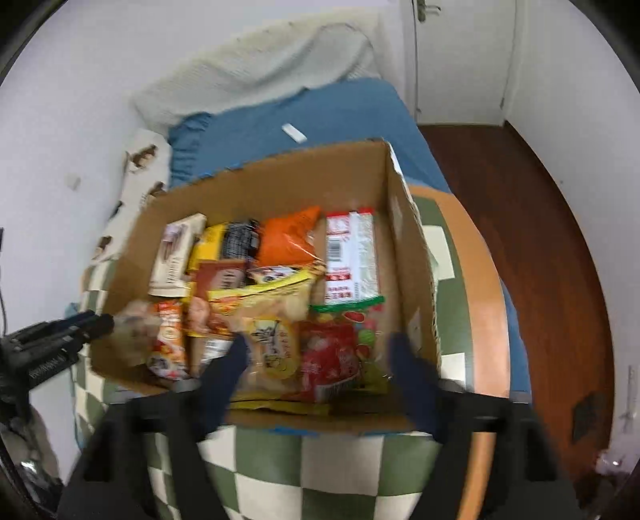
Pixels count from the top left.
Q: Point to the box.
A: (280, 180)
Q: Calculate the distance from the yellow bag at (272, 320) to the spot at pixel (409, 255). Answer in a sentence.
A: The estimated distance from the spot at pixel (409, 255) to the yellow bag at (272, 320) is 123 millimeters.
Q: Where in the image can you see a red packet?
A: (328, 360)
